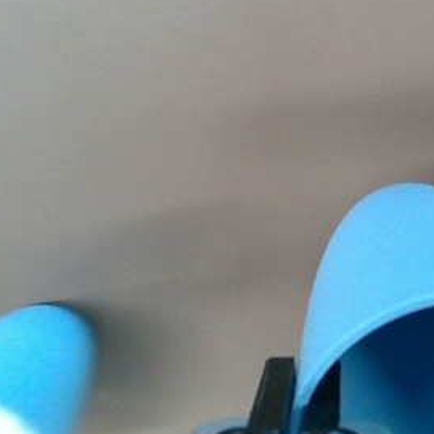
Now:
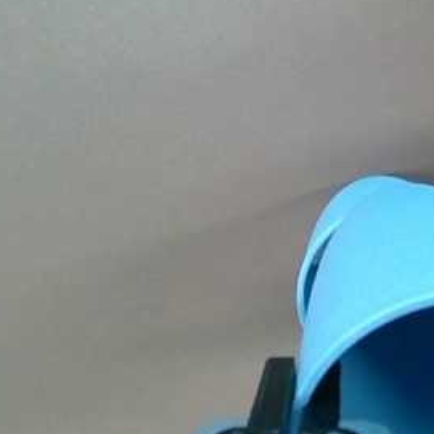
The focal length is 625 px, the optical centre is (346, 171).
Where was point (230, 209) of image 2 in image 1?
out of view
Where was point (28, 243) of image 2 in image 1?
out of view
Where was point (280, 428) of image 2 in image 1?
on the gripper
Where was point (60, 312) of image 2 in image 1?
out of view
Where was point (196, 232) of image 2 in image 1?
out of view
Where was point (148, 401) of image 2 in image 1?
out of view
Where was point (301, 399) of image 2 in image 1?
on the gripper
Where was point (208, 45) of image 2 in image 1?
out of view
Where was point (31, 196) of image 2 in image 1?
out of view
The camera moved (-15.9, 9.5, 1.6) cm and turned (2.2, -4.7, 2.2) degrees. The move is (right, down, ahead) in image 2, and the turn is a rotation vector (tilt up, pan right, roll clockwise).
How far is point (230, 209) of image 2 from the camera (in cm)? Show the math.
Same point in image 1: out of view, so can't triangulate
Depth by eye: about 34.9 cm
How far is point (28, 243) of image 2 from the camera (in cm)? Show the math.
Same point in image 1: out of view, so can't triangulate
Depth by eye: about 35.0 cm
